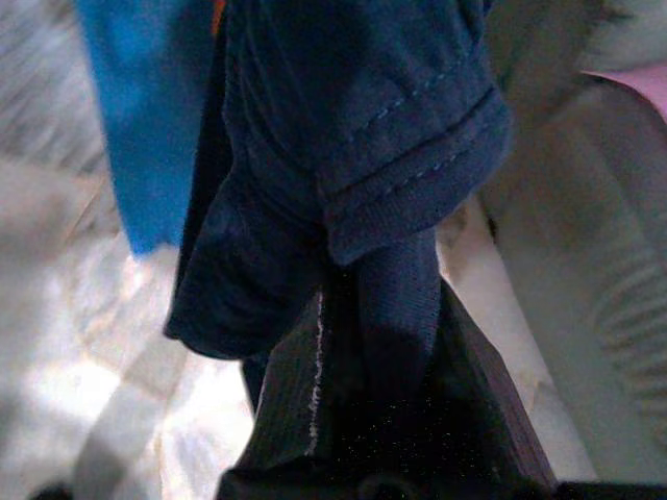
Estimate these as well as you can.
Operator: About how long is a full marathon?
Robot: About 42.2 kilometres.
Operator: how far away is the fabric seen at column 355, row 155 from the surface at column 372, row 281
Robot: about 21 mm
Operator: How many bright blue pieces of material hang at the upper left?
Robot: Just one.
Operator: Find the distance between the surface at column 421, row 283 and the camera.
Robot: about 67 mm
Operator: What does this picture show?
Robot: A close view of stitched navy fabric hanging over a dark, ribbed surface, with a bright blue piece of material, a pale patterned floor and a greyish object around it.
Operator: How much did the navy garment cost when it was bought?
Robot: I can't tell the price of the navy garment from a photo.
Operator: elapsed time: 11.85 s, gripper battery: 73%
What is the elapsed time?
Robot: The elapsed time is 11.85 s.
Operator: How far away does the fabric seen at column 355, row 155 sit from the point where this was shot?
Robot: about 69 mm
